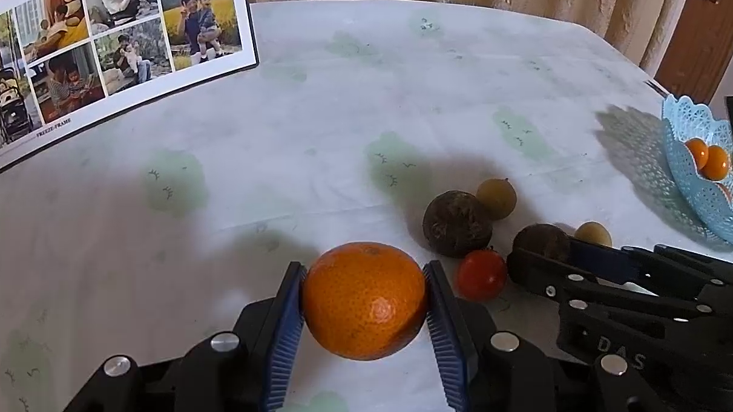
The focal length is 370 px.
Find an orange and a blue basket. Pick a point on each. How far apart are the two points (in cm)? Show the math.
Orange: pixel (363, 294), depth ≈ 9.6 cm
Blue basket: pixel (679, 116), depth ≈ 30.5 cm
Offset across the image ≈ 37.1 cm
Depth offset = 30.5 - 9.6 = 20.9 cm
Distance = sqrt(offset across the image^2 + depth offset^2) = sqrt(37.1^2 + 20.9^2) = 42.6 cm
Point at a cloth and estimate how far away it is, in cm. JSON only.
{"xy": [370, 108], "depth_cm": 30.0}
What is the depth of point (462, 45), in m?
0.413
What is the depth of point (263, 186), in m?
0.230
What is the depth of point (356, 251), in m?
0.108
